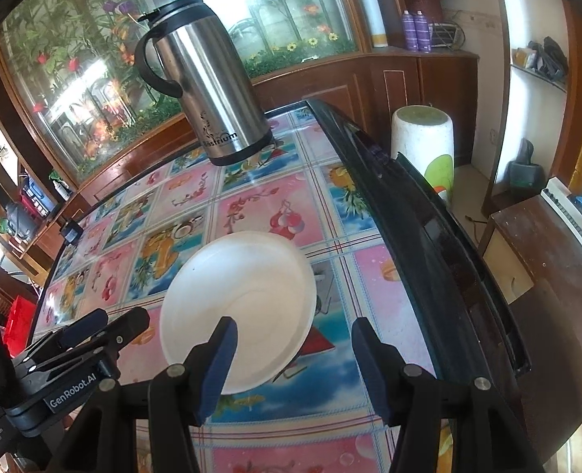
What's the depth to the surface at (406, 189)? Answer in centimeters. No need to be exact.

Approximately 25 centimeters.

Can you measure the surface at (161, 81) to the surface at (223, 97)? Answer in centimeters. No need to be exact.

My estimate is 10 centimeters.

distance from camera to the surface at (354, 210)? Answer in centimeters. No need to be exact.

I'd say 25 centimeters.

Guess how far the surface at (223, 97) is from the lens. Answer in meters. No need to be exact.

0.33 meters or so.

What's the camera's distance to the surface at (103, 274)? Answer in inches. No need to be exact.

Approximately 13 inches.

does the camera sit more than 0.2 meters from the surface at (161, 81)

yes

